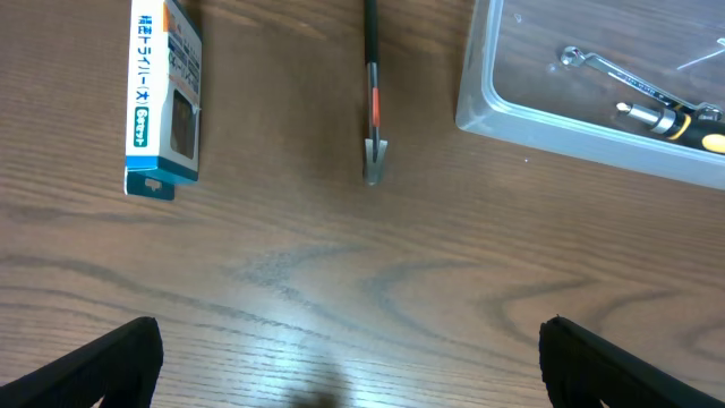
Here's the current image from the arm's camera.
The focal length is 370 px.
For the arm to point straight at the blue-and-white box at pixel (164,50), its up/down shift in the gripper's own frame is 6 centimetres up.
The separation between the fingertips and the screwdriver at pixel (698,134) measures 41 centimetres.
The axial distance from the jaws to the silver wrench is 30 centimetres.
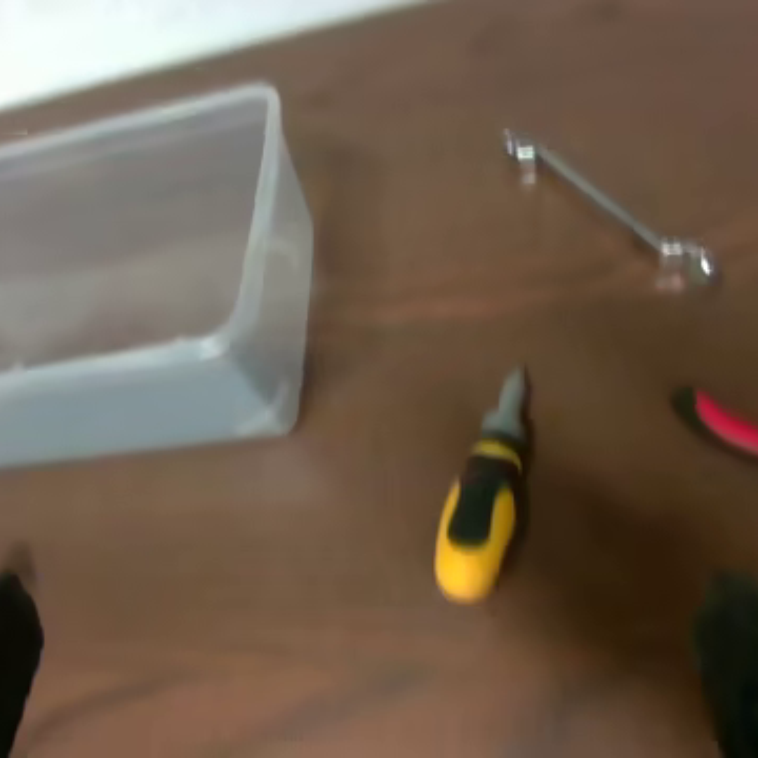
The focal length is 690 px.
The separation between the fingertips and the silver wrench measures 33 centimetres.
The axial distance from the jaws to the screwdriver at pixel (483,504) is 17 centimetres.
